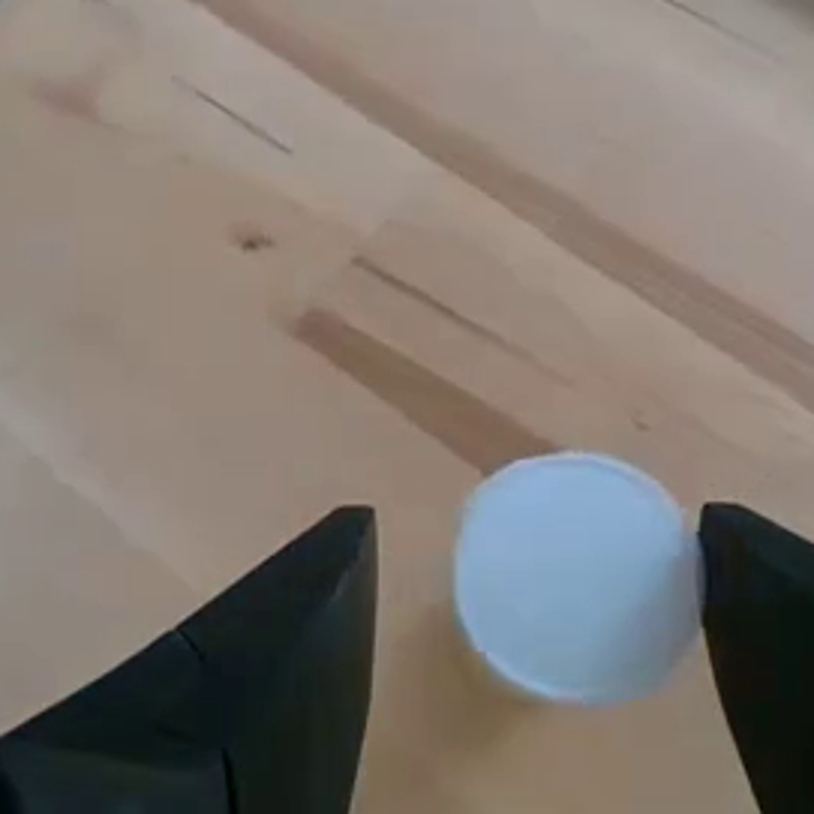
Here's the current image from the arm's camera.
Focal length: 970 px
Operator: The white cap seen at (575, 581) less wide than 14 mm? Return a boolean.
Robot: False
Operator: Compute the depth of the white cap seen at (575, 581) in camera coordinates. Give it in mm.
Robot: The white cap seen at (575, 581) sits about 98 mm away.
